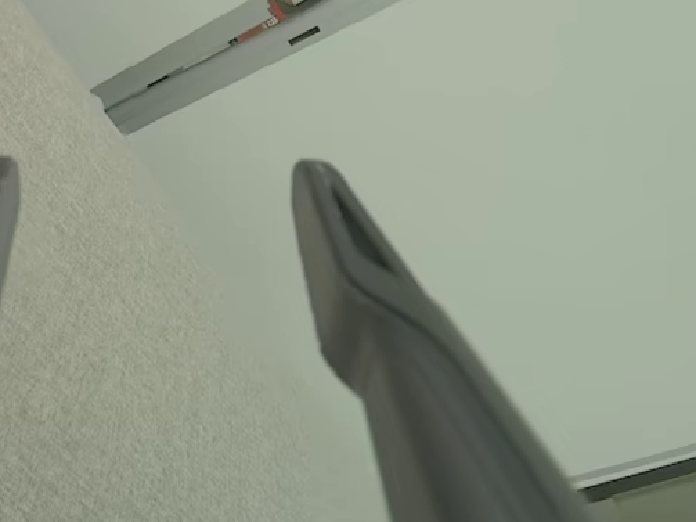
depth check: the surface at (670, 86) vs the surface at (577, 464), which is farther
surface at (577, 464)
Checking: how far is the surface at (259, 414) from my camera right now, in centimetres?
47.9
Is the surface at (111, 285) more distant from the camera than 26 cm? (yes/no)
Yes
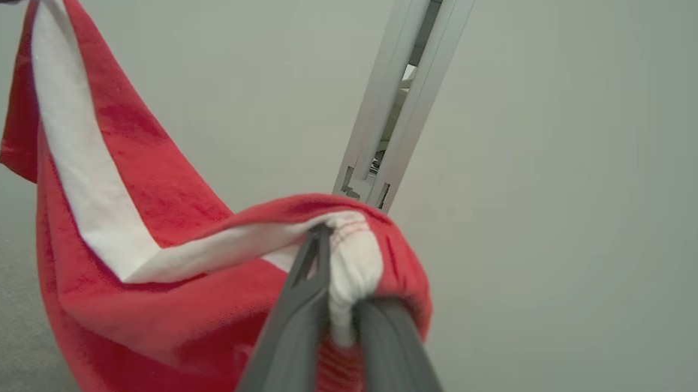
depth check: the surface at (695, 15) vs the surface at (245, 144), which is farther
surface at (245, 144)
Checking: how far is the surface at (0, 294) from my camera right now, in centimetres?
27.0
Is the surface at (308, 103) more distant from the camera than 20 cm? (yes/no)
Yes
